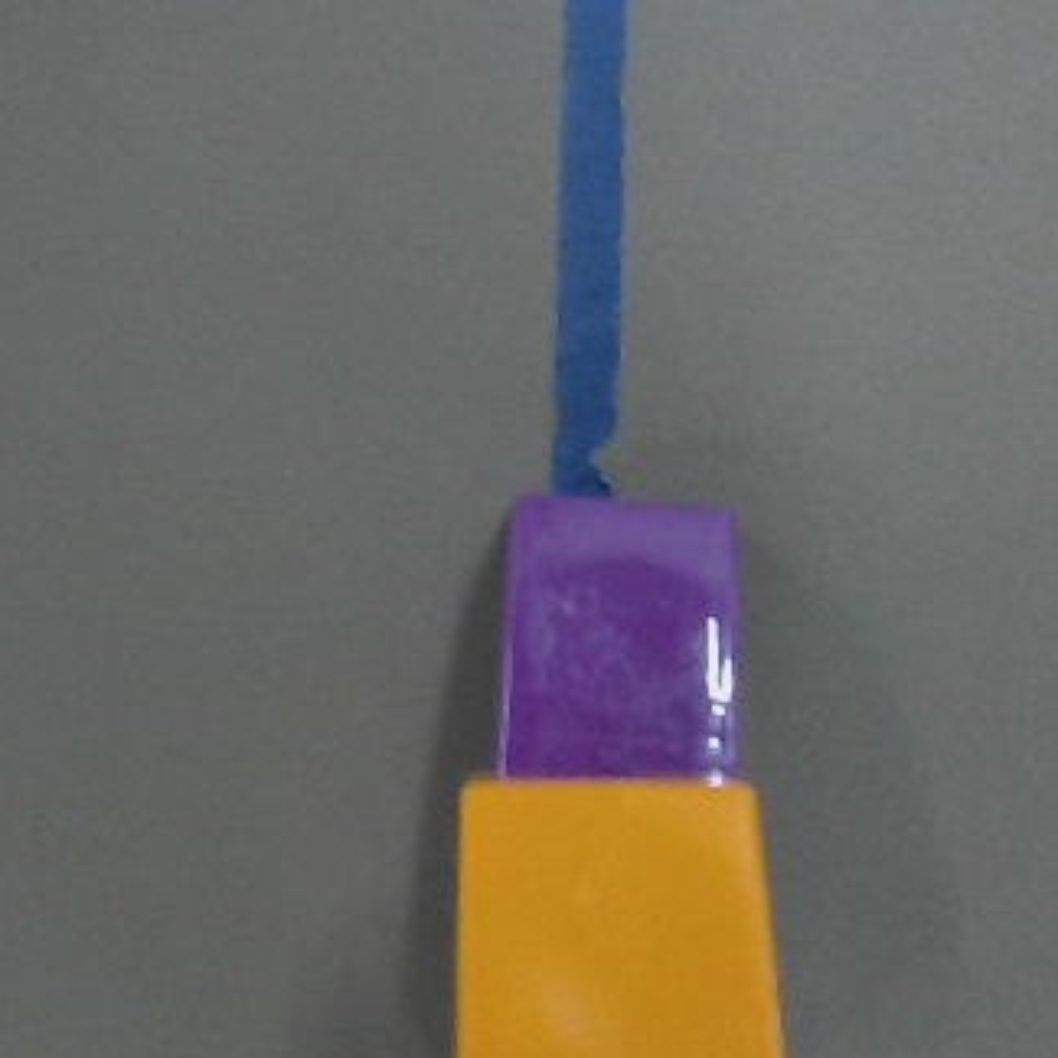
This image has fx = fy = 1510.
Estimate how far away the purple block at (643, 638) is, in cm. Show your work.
Physical span ≈ 3.0 cm
Endpoints: (504, 638), (736, 638)
Span in pixels = 736 - 504 = 232 px
Depth = focal length * physical span / span in pixels = 1510 * 3.0 / 232 = 19.5 cm
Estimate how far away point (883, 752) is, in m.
0.224
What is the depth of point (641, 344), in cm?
23.0
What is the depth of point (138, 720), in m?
0.225
